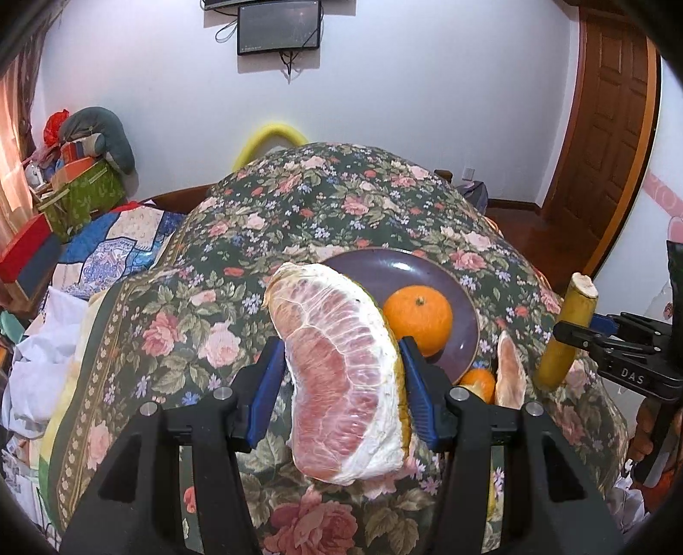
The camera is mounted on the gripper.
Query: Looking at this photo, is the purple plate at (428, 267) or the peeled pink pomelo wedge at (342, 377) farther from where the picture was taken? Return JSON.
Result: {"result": "purple plate"}
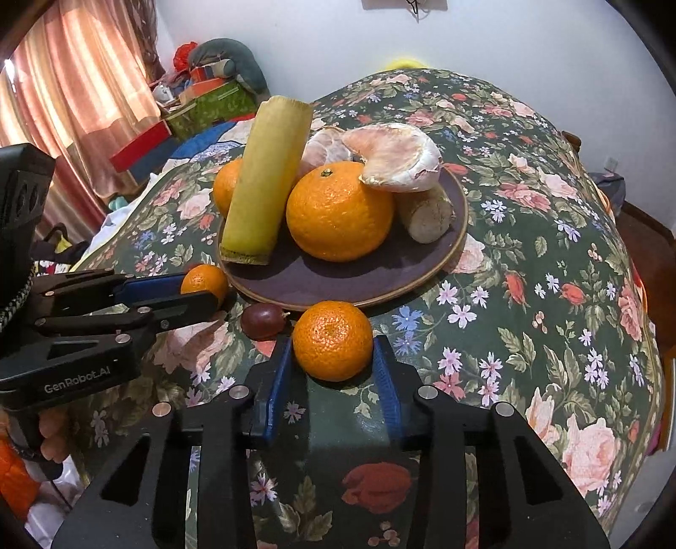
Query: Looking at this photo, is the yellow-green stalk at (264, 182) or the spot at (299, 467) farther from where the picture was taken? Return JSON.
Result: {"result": "yellow-green stalk at (264, 182)"}
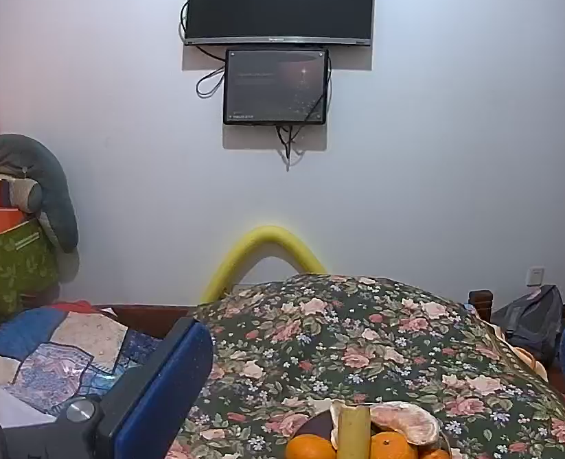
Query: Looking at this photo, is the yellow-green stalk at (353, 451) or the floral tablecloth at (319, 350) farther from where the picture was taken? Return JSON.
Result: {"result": "floral tablecloth"}
